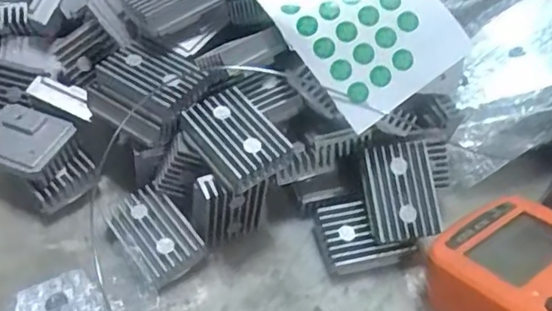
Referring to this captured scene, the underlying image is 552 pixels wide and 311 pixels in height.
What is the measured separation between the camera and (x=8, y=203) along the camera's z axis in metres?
0.29

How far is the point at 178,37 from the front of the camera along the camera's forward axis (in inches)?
11.27

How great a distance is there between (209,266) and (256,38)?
112 mm

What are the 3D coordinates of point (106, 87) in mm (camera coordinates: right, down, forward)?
(-81, -32, 278)

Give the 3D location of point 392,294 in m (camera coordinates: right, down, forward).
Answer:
(0.056, 0.067, 0.283)

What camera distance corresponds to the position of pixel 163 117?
0.27 m

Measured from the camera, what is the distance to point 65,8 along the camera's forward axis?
32.7 centimetres

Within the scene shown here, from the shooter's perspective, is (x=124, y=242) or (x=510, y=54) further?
(x=510, y=54)

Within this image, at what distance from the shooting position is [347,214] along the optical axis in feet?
0.95

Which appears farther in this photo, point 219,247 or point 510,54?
point 510,54

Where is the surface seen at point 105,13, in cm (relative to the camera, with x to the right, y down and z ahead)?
(-8.6, -7.1, 29.4)

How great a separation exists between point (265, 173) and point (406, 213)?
71mm

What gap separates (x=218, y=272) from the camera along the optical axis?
280mm

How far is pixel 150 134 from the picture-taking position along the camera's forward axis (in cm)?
27.9

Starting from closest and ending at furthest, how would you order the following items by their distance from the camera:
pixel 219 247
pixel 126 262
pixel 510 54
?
1. pixel 126 262
2. pixel 219 247
3. pixel 510 54

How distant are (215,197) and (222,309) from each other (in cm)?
5.4

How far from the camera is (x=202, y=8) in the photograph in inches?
11.33

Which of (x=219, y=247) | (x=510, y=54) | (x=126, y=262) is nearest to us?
(x=126, y=262)

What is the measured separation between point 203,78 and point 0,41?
5.53 inches

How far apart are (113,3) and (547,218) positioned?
0.771ft

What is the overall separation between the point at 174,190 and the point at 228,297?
0.06 meters

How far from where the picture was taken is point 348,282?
0.28 metres

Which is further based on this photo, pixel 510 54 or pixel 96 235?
pixel 510 54
